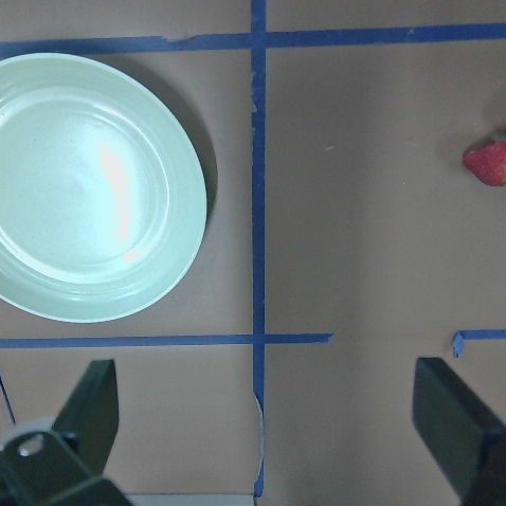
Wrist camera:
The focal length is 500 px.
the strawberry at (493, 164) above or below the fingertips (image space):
above
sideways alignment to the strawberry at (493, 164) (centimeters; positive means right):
+16
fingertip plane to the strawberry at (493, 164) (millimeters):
193
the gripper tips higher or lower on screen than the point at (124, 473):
higher
